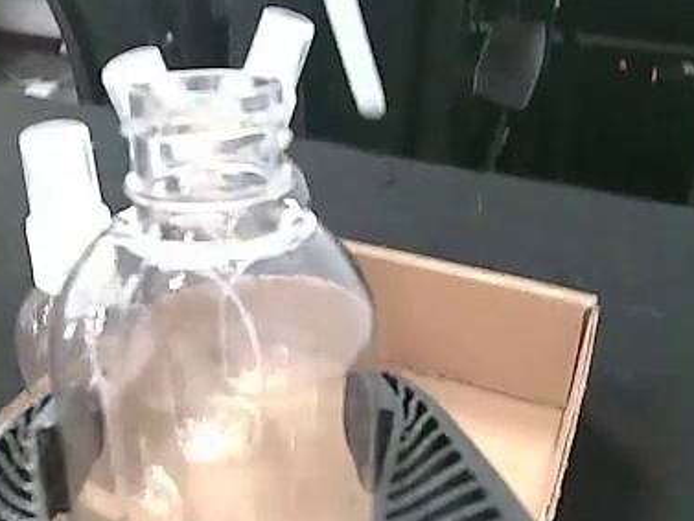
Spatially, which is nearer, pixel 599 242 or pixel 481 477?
pixel 481 477

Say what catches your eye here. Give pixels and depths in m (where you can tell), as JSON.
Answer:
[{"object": "open clear bottle", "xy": [208, 354]}, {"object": "cardboard box", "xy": [501, 354], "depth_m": 0.357}]

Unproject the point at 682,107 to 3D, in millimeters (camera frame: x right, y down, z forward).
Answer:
(695, -320, 1838)

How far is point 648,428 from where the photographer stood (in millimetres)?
356

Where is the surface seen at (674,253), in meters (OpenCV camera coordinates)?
(0.167, -0.004, 0.451)

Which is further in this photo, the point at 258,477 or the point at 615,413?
the point at 615,413

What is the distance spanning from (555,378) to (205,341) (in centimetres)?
26.6

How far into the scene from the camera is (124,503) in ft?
0.36

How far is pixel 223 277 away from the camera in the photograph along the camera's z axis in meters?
0.11

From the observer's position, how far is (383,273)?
0.37 m

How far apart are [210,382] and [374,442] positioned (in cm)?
2.6

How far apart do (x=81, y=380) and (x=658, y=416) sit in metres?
0.30

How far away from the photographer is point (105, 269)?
0.358ft

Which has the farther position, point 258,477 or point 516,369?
point 516,369

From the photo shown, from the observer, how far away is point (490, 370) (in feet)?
1.19

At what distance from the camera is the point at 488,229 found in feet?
1.54

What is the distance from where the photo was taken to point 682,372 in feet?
1.25

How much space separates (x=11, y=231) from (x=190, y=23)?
30.5 cm
